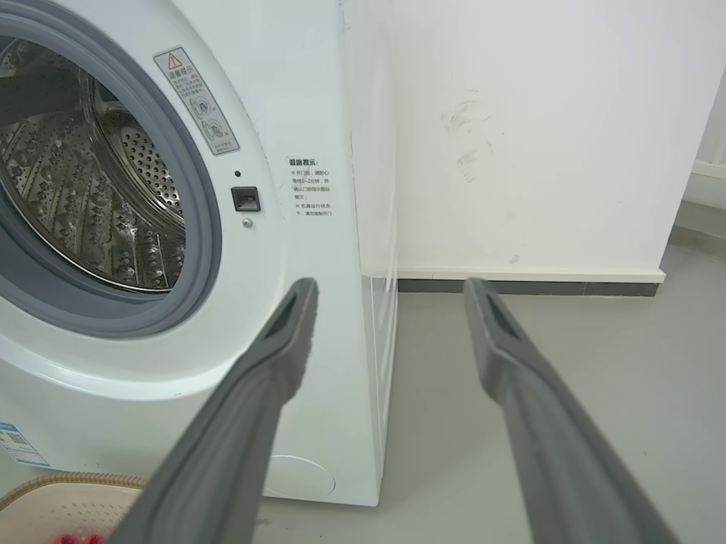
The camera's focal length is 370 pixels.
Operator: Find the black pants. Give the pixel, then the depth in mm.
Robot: black pants not found
Operator: Please tell me whether the white wall at (546, 136) or the spot at (333, 499) is farther from the camera.
Robot: white wall at (546, 136)
Operator: How much distance separates the camera from the spot at (230, 155)? (in mm) Number only.
Robot: 315
